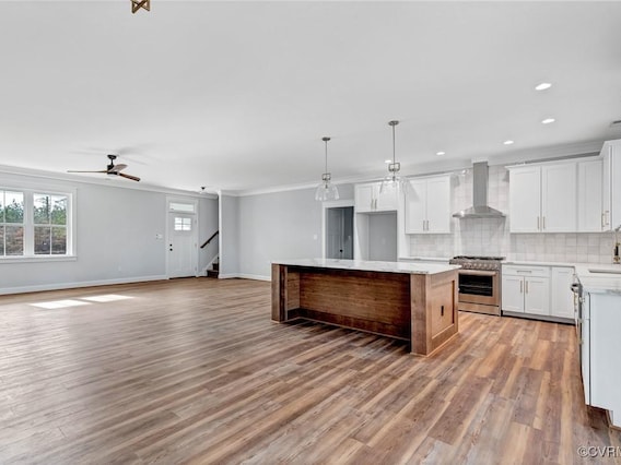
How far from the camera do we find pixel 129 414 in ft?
7.77

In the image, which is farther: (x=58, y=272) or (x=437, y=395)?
(x=58, y=272)

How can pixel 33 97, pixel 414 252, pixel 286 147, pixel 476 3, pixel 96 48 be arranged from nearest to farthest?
1. pixel 476 3
2. pixel 96 48
3. pixel 33 97
4. pixel 286 147
5. pixel 414 252

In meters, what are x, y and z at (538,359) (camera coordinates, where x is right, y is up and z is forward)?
(2.25, -1.26, 3.64)

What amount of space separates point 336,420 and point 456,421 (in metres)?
0.78

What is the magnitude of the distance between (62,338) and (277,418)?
3172mm

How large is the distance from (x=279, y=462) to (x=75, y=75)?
3.40 meters

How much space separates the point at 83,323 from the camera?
4.78 m

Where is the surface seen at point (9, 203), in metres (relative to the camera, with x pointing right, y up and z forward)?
(-6.26, 0.60, 7.18)

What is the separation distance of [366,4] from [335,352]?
3042 millimetres

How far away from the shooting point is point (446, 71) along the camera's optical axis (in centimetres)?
308

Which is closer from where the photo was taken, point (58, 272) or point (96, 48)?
point (96, 48)

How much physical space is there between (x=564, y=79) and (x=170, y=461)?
4.17m

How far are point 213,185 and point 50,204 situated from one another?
144 inches

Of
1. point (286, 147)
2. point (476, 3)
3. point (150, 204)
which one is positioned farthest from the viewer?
point (150, 204)

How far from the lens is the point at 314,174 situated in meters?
7.78

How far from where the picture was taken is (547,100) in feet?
12.3

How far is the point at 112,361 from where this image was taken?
3353 mm

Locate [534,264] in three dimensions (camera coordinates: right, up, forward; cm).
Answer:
(323, -47, 532)

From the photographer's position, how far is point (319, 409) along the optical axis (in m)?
2.49

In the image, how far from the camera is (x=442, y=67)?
9.84 ft

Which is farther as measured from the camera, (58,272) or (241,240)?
(241,240)

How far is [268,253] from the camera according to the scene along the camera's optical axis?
9983mm
